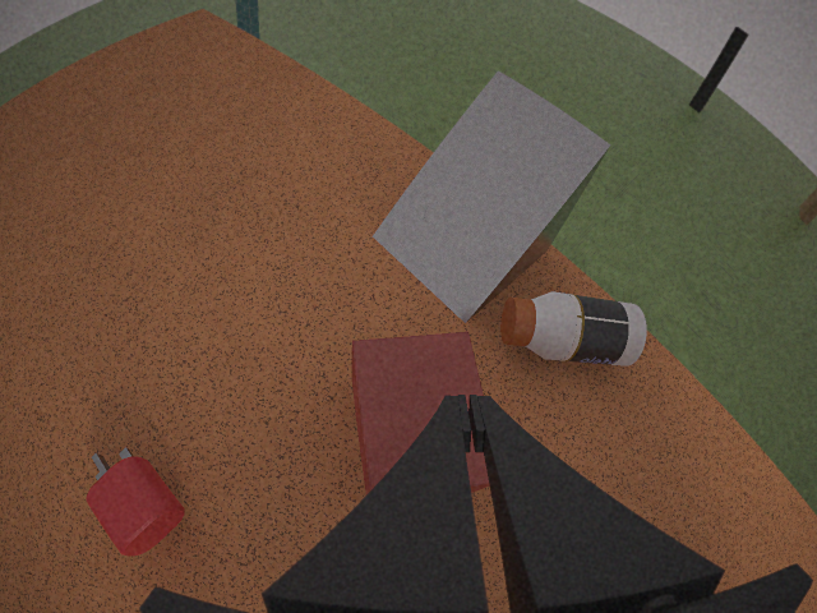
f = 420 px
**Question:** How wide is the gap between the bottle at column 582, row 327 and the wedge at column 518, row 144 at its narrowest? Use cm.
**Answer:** 1 cm

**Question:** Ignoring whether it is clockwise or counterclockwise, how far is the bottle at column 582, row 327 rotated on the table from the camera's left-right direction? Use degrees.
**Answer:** 4 deg

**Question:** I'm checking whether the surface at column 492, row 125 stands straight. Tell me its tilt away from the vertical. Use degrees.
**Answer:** 43 deg

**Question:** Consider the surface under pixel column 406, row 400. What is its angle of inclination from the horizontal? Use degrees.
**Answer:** 0 deg

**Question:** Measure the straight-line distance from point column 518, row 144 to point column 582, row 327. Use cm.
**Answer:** 12 cm

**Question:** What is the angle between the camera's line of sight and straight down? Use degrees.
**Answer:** 32 deg

